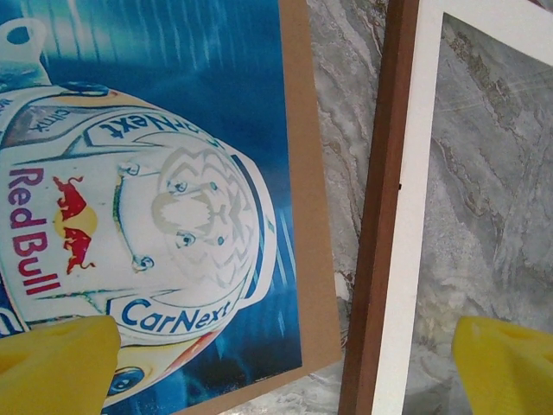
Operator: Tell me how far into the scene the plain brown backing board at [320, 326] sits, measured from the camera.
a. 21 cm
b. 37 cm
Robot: a
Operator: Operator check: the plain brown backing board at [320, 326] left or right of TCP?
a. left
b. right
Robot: b
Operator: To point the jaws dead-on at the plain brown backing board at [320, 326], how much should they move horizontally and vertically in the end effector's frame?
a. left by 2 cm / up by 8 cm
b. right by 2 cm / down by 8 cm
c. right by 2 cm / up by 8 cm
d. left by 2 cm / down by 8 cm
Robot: b
